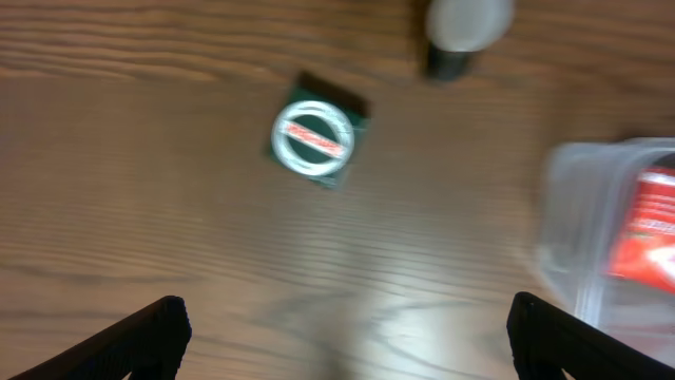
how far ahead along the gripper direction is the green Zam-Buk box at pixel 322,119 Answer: 180 mm.
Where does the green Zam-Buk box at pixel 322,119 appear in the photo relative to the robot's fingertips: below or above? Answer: Above.
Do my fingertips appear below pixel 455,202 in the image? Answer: Yes.
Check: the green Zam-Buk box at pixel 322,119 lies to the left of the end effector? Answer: Yes.
